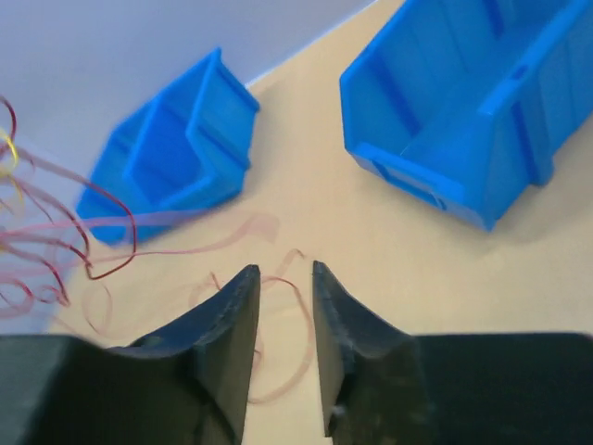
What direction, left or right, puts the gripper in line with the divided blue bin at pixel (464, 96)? Right
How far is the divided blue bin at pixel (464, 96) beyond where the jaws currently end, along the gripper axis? 25.5 cm
